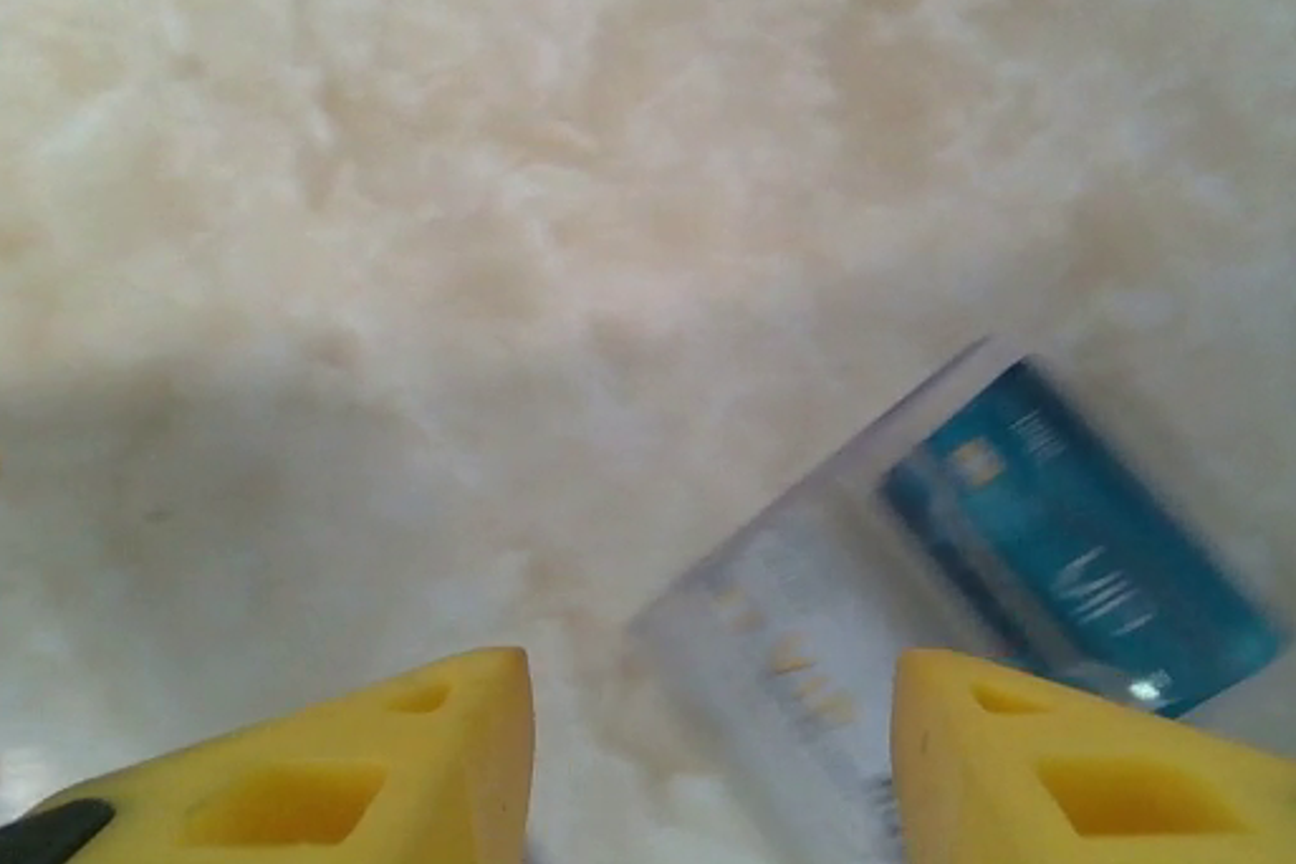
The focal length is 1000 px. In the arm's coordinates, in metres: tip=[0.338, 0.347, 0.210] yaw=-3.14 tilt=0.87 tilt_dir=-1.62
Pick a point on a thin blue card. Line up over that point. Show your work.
Thin blue card: pixel (1074, 567)
Going straight down, the gripper lands at: (666, 744)
Gap right in the image: about 0.097 m
Gap up in the image: about 0.039 m
Image right, in the arm's axes = (cos(yaw), sin(yaw)) = (cos(-3.14), sin(-3.14)) = (-1.000, -0.002)
Image up, in the arm's axes = (-sin(yaw), cos(yaw)) = (0.002, -1.000)
Move = gap right * image right + gap up * image up = 0.097 * (-1.000, -0.002) + 0.039 * (0.002, -1.000) = (-0.097, -0.039) m
Target = tip + move = (0.338, 0.347) + (-0.097, -0.039) = (0.241, 0.308) m
Distance to move = sqrt((-0.097)^2 + (-0.039)^2) = 0.105 m
Already lined up (within 0.02 m)? 0.105 >= 0.02, so no
